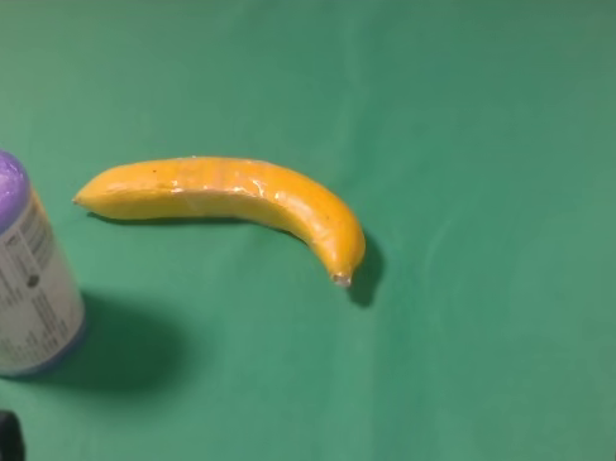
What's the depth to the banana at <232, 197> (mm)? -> The banana at <232, 197> is at a depth of 454 millimeters.
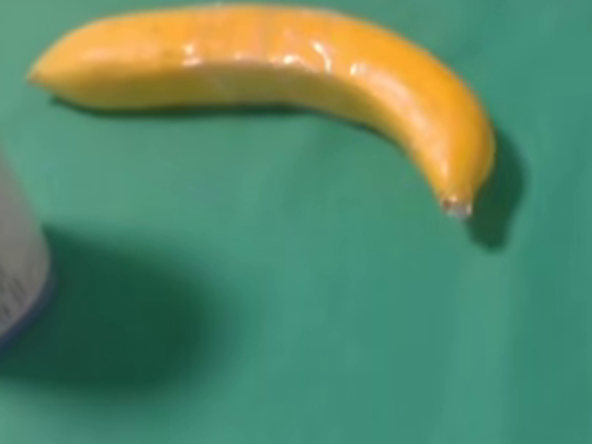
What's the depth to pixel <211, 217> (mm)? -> Pixel <211, 217> is at a depth of 430 millimeters.
